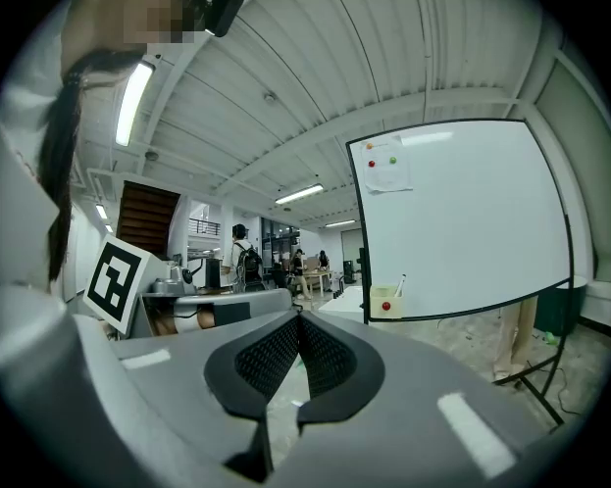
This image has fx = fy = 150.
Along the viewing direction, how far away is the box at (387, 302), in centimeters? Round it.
about 47 centimeters
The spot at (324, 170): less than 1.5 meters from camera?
no
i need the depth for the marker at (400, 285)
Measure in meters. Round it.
about 0.49 meters
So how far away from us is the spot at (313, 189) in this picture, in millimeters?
about 2690 millimeters
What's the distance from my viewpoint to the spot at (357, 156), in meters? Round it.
about 0.62 meters
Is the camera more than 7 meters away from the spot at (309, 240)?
no
